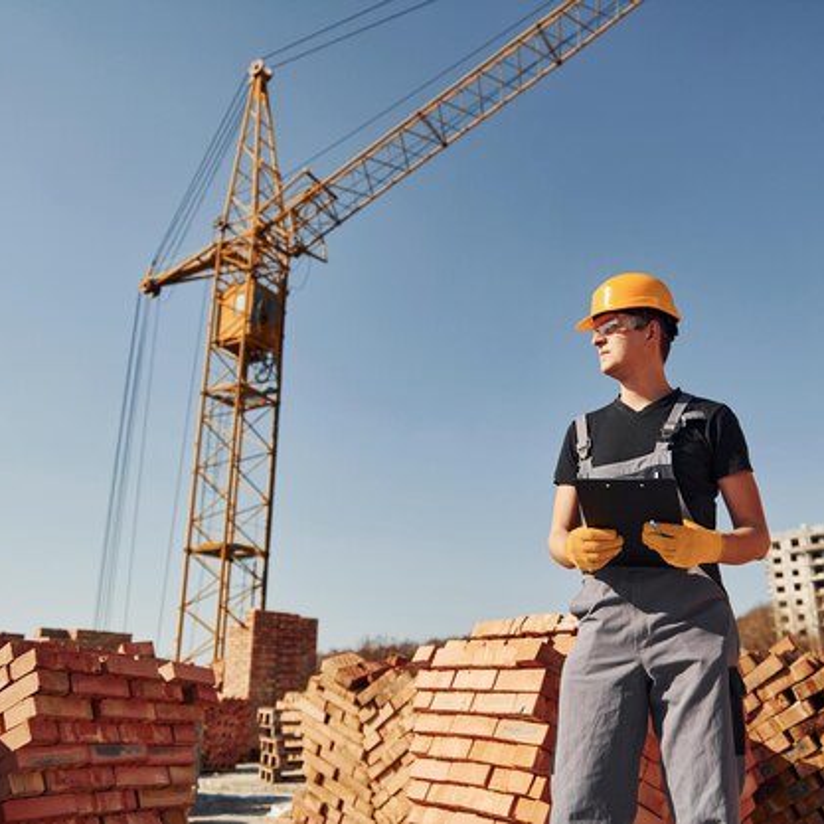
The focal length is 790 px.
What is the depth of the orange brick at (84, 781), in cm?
304.5
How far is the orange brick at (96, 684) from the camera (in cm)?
322.7
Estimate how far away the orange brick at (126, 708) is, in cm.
332.6
